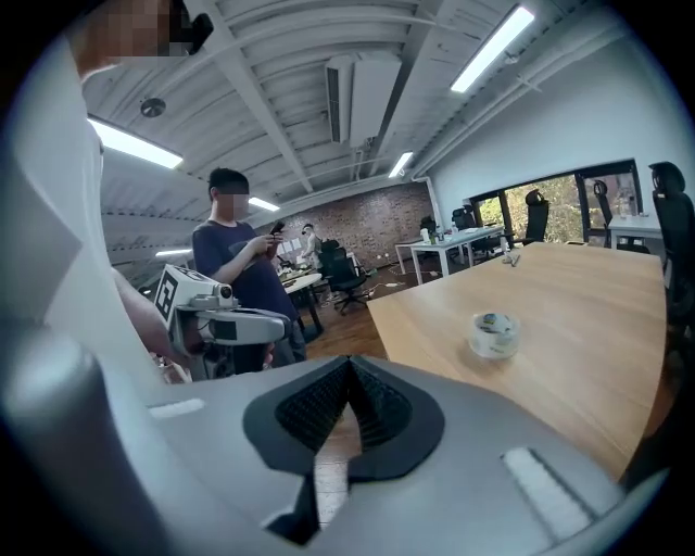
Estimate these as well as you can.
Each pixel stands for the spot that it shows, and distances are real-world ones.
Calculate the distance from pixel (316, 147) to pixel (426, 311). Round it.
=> The 3D distance between pixel (316, 147) and pixel (426, 311) comes to 11 feet.
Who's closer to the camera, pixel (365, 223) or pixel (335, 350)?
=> Pixel (365, 223) and pixel (335, 350) differ in depth, and the closer of them is pixel (335, 350).
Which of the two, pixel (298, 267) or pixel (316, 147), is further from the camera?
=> From the camera's viewpoint, the farther of pixel (298, 267) and pixel (316, 147) is pixel (298, 267).
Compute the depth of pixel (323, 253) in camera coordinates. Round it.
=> From where the picture was taken, pixel (323, 253) is about 9 feet away.
